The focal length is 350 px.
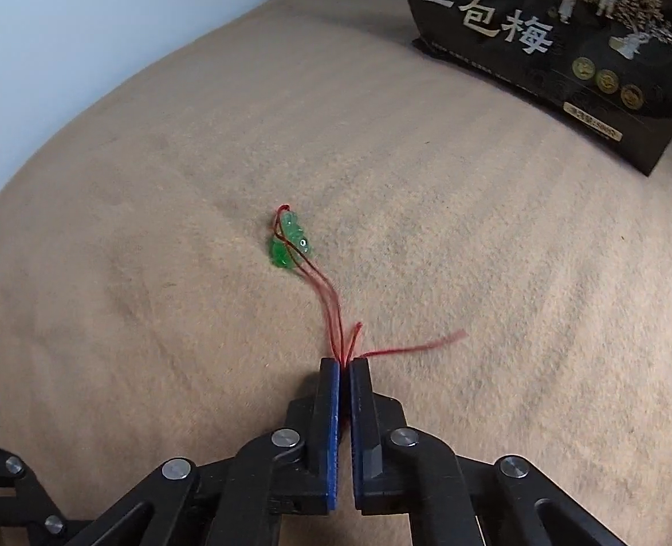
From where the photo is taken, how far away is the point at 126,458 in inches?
4.40

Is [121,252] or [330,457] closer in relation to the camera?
[330,457]

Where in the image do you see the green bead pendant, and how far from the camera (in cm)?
(288,246), 15.7 cm

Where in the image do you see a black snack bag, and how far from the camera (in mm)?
(569, 28), 153 mm

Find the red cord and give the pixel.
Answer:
[334, 309]

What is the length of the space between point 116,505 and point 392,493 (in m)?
0.059

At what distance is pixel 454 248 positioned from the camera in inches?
5.82

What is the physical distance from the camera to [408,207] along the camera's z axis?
0.532ft

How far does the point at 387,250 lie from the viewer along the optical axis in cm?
15.1

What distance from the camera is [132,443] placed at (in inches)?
4.53

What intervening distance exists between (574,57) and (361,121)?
158 millimetres

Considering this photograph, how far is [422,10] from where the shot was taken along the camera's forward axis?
227 mm

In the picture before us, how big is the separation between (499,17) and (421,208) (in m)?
0.177

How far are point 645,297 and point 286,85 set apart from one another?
0.267 m

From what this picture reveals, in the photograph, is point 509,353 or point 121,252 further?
point 121,252

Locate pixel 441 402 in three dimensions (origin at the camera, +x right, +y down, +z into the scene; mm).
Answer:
(37, 46, 114)

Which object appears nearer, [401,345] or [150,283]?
[401,345]

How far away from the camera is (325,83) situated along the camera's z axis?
0.233 m

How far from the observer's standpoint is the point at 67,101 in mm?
270

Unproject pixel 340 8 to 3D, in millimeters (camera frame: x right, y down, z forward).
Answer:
(3, -313, 332)
